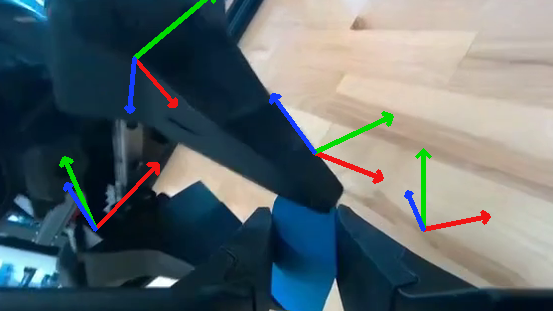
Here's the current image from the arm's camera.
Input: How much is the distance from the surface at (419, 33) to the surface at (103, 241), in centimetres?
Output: 25.8
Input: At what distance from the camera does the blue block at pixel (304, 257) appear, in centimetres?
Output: 9.1
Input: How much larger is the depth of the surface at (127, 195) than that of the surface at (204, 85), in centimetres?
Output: 4.1
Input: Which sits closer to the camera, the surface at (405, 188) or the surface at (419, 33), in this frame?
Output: surface at (405, 188)
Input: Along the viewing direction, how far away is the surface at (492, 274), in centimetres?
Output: 15.4
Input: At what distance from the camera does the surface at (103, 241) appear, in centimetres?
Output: 11.9
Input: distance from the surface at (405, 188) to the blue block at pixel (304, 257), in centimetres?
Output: 13.8
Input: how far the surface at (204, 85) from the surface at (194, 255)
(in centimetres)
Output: 6.4
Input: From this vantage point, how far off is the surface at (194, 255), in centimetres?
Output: 11.9
